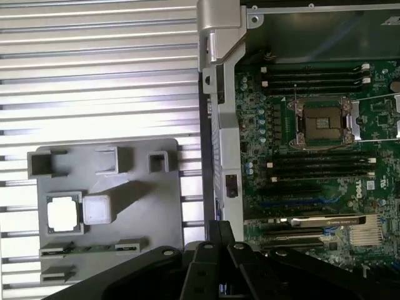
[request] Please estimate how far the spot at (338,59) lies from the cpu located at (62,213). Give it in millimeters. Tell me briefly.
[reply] Just about 462 mm.
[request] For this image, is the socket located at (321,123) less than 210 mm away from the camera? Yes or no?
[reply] No.
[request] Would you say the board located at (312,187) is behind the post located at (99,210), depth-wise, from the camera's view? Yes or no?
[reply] Yes.
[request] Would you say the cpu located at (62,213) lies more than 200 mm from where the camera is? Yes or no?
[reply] Yes.
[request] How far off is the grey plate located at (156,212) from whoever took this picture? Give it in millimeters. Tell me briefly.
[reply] That's 372 mm.
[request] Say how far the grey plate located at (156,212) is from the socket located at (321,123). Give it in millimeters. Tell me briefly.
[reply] It's about 280 mm.
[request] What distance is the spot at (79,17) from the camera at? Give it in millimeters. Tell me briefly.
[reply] Roughly 385 mm.
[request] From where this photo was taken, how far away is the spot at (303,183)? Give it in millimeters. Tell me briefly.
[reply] 361 mm from the camera.
